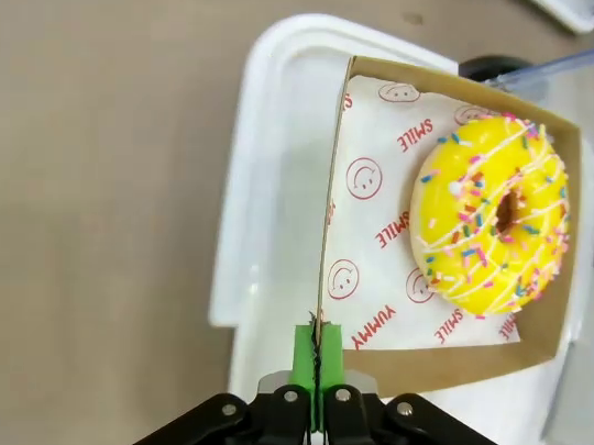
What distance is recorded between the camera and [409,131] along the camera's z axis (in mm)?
161

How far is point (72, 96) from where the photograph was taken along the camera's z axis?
198mm

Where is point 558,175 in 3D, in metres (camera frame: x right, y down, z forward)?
(0.117, -0.023, 0.151)

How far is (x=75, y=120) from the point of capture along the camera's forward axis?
0.654 ft

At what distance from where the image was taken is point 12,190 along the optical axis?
191 millimetres

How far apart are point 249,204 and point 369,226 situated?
0.068 meters

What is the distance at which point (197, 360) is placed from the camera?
222mm

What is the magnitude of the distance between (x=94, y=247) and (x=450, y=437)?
20.0cm

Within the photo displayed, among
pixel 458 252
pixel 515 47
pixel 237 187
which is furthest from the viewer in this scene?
pixel 515 47

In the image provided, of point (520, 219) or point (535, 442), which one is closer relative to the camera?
point (520, 219)

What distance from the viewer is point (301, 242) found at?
0.226m

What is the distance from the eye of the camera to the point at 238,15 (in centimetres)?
22.0

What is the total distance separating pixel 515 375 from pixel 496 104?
9.49 inches

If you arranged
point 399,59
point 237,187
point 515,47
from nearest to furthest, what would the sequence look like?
point 237,187
point 399,59
point 515,47

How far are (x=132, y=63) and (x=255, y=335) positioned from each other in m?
0.172

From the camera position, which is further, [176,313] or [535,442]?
[535,442]

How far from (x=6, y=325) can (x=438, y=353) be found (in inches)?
9.61

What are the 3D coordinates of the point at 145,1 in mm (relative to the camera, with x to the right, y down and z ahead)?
(-92, -135, 205)

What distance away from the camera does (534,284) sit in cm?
16.0

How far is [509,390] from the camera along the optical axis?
0.284 m

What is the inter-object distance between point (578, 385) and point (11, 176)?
18.07 inches

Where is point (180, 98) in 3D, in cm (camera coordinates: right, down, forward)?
(-6.6, -7.1, 21.4)

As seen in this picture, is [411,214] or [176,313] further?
[176,313]
